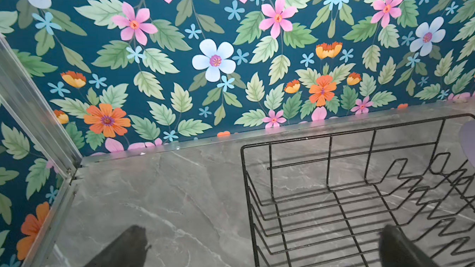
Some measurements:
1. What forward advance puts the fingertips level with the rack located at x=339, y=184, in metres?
Something like 0.29 m.
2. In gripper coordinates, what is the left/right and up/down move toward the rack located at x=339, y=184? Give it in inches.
It's 6 in right and 10 in down.
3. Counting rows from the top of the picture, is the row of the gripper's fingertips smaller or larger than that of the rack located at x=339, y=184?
The row number is larger for the gripper's fingertips.
